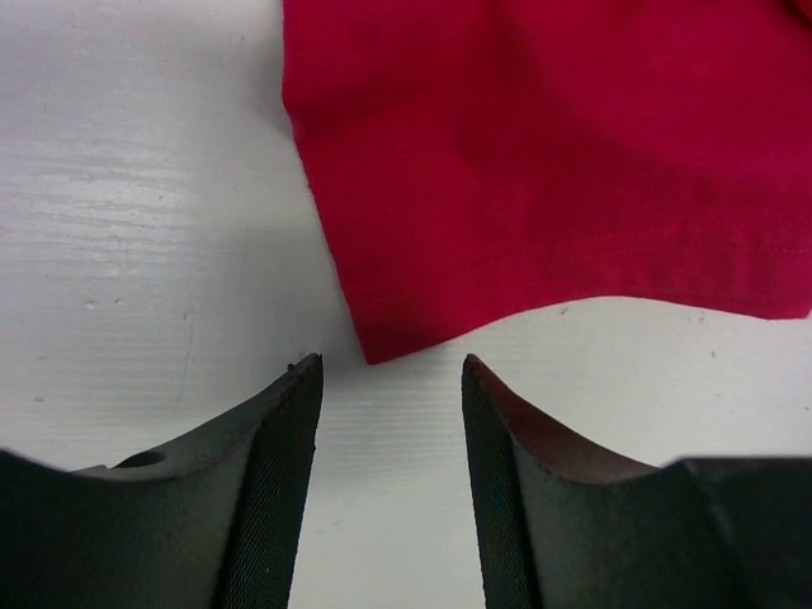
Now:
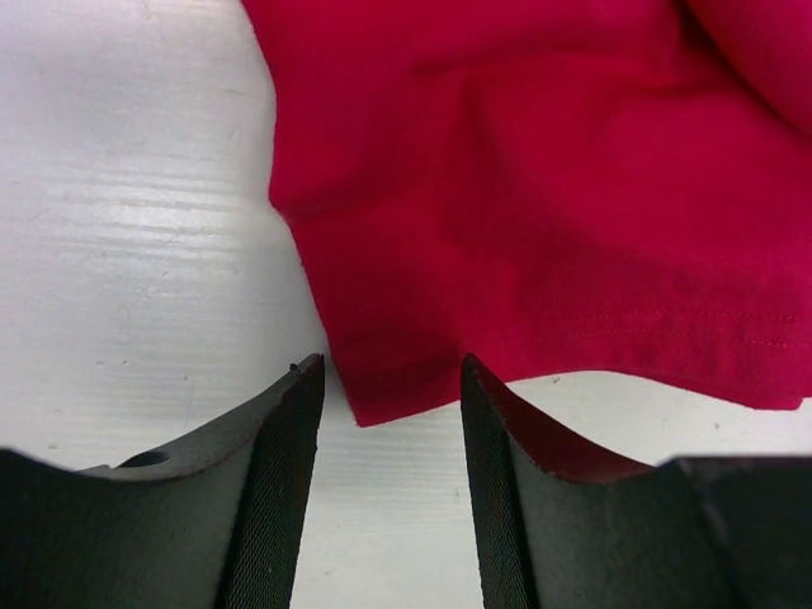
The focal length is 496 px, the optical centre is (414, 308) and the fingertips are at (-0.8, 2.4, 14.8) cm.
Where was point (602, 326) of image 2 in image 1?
[617, 245]
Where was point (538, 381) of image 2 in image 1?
[548, 311]
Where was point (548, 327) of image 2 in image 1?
[562, 250]
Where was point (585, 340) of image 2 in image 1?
[599, 262]
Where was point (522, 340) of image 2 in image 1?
[534, 265]
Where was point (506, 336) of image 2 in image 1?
[519, 262]
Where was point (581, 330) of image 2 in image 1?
[596, 251]
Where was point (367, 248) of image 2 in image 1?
[378, 165]
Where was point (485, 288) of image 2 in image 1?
[497, 212]
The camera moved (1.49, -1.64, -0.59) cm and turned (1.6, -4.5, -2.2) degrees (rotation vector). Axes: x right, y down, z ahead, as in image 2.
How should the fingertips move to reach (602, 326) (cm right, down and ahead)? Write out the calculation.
Match in image 1: (617, 245)
Lens distortion: small
With the camera's turn undone = (617, 245) rotated by (-1.6, 4.5, 2.2) degrees = (666, 266)
Shift in x = 666 - 602 = 64 px
Pixels from centre = 666 - 414 = 252 px
Depth = (focal length · move right - pixels from centre · move ahead) / shift = (496 · 1.49 - 252 · (-0.59)) / 64 = (739.04 - (-148.68)) / 64 = 887.72 / 64 = 13.9 cm
Right of the camera = (x - centre x) · depth / focal length = (602 - 414) · 13.9 / 496 = 5.3 cm
Down from the camera = (y - centre y) · depth / focal length = (326 - 308) · 13.9 / 496 = 0.5 cm
From the fingertips = (right, down, depth) - fingertips = (5.3, 0.5, 13.9) - (-0.8, 2.4, 14.8) = (6.1, -1.9, -0.9) cm
Would the fingertips close on that exact spot? no
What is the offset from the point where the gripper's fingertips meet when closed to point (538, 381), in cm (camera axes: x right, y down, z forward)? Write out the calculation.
Match in image 1: (548, 311)
Lens distortion: small
With the camera's turn undone = (548, 311) rotated by (-1.6, 4.5, 2.2) degrees = (590, 331)
Shift in x = 590 - 538 = 52 px
Pixels from centre = 590 - 414 = 176 px
Depth = (focal length · move right - pixels from centre · move ahead) / shift = (496 · 1.49 - 176 · (-0.59)) / 52 = (739.04 - (-103.84)) / 52 = 842.88 / 52 = 16.2 cm
Right of the camera = (x - centre x) · depth / focal length = (538 - 414) · 16.2 / 496 = 4.0 cm
Down from the camera = (y - centre y) · depth / focal length = (381 - 308) · 16.2 / 496 = 2.4 cm
From the fingertips = (right, down, depth) - fingertips = (4.0, 2.4, 16.2) - (-0.8, 2.4, 14.8) = (4.8, 0.0, 1.4) cm
Would the fingertips close on that exact spot? maybe
